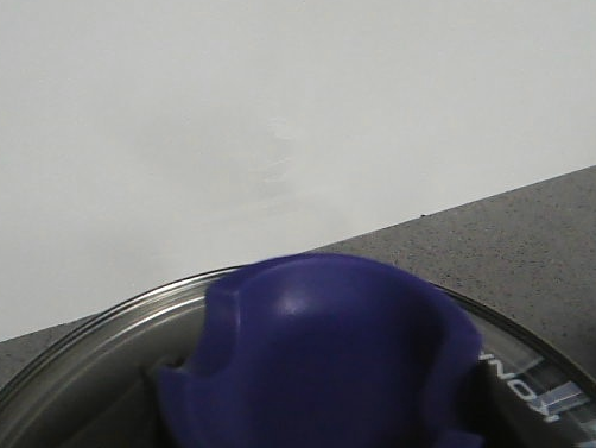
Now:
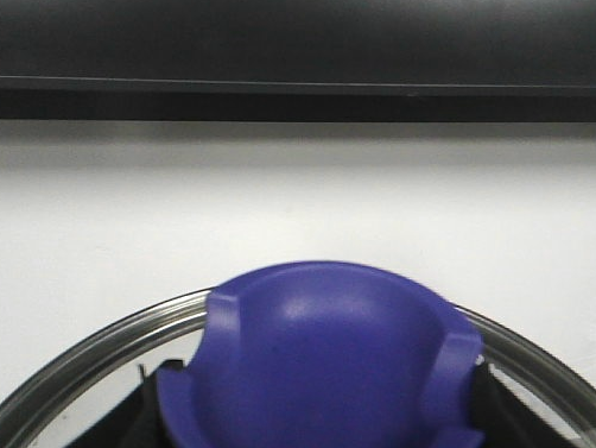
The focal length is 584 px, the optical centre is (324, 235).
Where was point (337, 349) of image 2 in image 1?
moved
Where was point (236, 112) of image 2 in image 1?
out of view
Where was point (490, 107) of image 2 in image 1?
out of view
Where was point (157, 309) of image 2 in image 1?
moved
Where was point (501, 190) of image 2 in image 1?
out of view
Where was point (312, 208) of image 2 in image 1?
out of view
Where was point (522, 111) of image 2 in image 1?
out of view
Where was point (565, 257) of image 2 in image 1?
[219, 9]
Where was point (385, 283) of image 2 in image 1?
moved
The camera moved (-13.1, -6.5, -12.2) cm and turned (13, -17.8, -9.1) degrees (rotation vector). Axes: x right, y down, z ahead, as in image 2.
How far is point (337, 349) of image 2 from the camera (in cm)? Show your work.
Same point in image 1: it moved, so can't triangulate
Depth by eye ~ 12.2 cm
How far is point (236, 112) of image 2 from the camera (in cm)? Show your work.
Same point in image 1: out of view, so can't triangulate
Depth by eye ~ 32.6 cm
